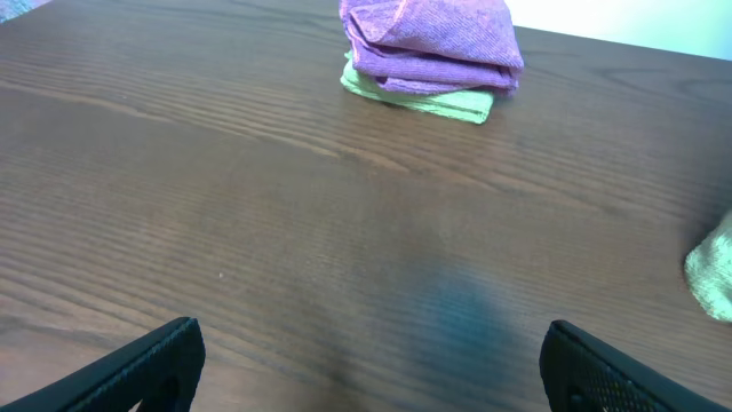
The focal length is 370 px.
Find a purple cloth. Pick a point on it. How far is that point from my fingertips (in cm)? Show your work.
Where the fingertips would meet: pixel (364, 338), depth ≈ 9.5 cm
Purple cloth: pixel (432, 46), depth ≈ 30.4 cm
Forward = object depth - fingertip depth = 30.4 - 9.5 = 20.9 cm
Right of the fingertips ≈ 5.4 cm
Down from the fingertips ≈ -16.5 cm
Straight-line distance = √(forward² + right² + down²) = √(20.9² + 5.4² + (-16.5)²) = 27.2 cm
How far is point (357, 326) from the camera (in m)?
0.223
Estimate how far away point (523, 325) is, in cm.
23.0
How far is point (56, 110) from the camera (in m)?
0.340
